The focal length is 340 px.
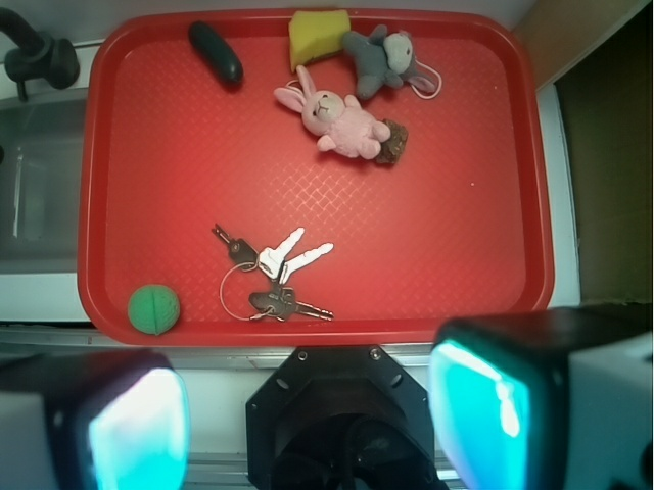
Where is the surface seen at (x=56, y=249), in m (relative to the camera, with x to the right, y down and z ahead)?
(-0.237, 0.000, 0.301)

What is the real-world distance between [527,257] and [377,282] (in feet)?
0.48

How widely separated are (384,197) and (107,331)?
0.890 ft

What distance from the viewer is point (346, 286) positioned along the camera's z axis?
0.990 ft

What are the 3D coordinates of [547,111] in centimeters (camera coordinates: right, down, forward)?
(24.0, -14.0, 32.3)

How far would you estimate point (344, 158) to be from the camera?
31.3cm

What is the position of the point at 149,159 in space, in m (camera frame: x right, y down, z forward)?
(-0.150, -0.084, 0.309)

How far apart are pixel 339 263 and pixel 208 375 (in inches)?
5.97

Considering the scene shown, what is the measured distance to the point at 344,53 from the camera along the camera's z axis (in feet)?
1.05

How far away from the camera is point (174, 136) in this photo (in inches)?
12.28

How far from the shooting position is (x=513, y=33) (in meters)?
0.33

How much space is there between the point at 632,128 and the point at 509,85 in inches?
4.73

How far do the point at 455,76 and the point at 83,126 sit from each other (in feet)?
1.21

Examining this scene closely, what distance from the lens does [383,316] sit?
30.1cm

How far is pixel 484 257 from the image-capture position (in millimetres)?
307

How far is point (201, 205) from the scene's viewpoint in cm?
30.6

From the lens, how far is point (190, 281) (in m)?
0.30

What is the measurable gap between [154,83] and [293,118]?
14.0cm
